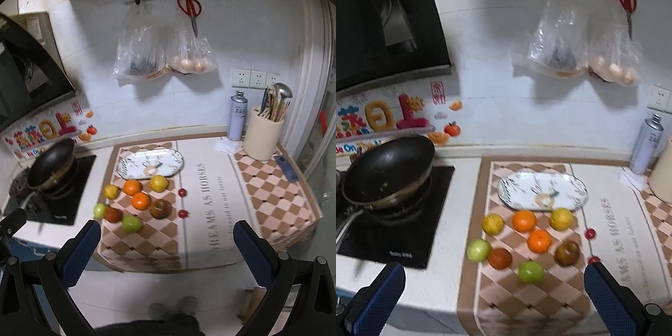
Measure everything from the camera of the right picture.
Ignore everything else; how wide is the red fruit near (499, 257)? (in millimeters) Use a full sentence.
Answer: Side to side, the width of the red fruit near (499, 257) is about 58mm.
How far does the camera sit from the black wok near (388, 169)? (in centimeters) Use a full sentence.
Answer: Looking through the camera, the black wok near (388, 169) is about 67.5cm away.
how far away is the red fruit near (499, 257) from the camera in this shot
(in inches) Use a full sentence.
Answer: The red fruit near (499, 257) appears at a camera distance of 19.1in.
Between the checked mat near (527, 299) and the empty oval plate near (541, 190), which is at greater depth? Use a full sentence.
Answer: In terms of distance to the camera, between the checked mat near (527, 299) and the empty oval plate near (541, 190) the larger belongs to the empty oval plate.
